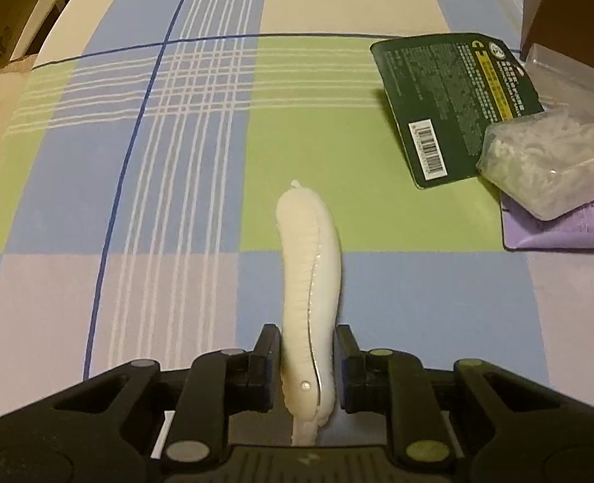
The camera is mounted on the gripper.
Give the depth of the dark green packet relative to the camera. No need to be exact. Spell it out.
Answer:
Two hundred eight millimetres.
Is the distance from the camera to pixel [106, 17] greater than the distance to pixel [131, 214]?
Answer:
Yes.
pixel [296, 407] further from lens than pixel [566, 33]
Answer:
No.
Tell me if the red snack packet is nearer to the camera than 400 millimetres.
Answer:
No red snack packet visible.
